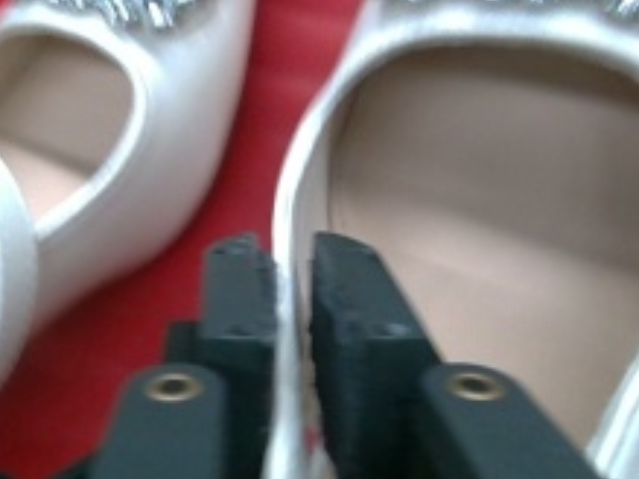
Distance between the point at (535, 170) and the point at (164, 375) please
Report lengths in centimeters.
9.7
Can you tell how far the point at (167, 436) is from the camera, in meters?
0.062
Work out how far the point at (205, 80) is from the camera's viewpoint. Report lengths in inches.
5.6
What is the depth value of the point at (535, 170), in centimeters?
14.0
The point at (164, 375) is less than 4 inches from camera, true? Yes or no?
Yes.
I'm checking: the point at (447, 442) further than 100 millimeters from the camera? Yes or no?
No.
